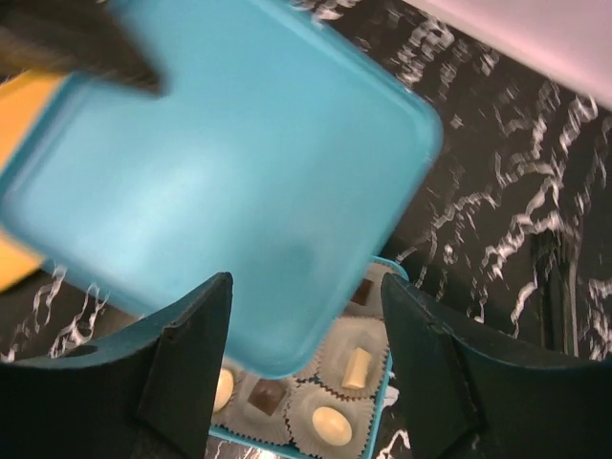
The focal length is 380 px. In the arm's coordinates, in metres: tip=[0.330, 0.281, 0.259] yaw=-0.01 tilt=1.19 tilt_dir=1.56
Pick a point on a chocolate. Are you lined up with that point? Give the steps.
Chocolate: at (269, 392)
Going straight down, the gripper lands at: (307, 303)
Offset right in the picture ≈ -0.037 m
Offset up in the picture ≈ -0.060 m
Picture right, in the arm's axes = (cos(yaw), sin(yaw)) = (cos(-0.01), sin(-0.01)) = (1.000, -0.010)
Picture up, in the arm's axes = (-sin(yaw), cos(yaw)) = (0.010, 1.000)
Move = offset right × picture right + offset up × picture up = -0.037 × (1.000, -0.010) + (-0.060) × (0.010, 1.000) = (-0.038, -0.060) m
Goal = tip + move = (0.330, 0.281) + (-0.038, -0.060) = (0.292, 0.221) m
Length of the move = √((-0.038)² + (-0.060)²) = 0.071 m
Lined up (within 0.02 m)? 0.071 ≥ 0.02, so no
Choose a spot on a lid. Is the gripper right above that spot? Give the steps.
Lid: at (277, 164)
Going straight down, the gripper lands at: (307, 303)
Offset right in the picture ≈ -0.016 m
Offset up in the picture ≈ 0.073 m
Picture right, in the arm's axes = (cos(yaw), sin(yaw)) = (cos(-0.01), sin(-0.01)) = (1.000, -0.010)
Picture up, in the arm's axes = (-sin(yaw), cos(yaw)) = (0.010, 1.000)
Move = offset right × picture right + offset up × picture up = -0.016 × (1.000, -0.010) + 0.073 × (0.010, 1.000) = (-0.015, 0.073) m
Goal = tip + move = (0.330, 0.281) + (-0.015, 0.073) = (0.315, 0.354) m
Length of the move = √((-0.015)² + 0.073²) = 0.075 m
Lined up (within 0.02 m)? 0.075 ≥ 0.02, so no
